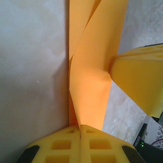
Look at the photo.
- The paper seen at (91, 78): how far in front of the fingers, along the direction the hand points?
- Still 17 mm.
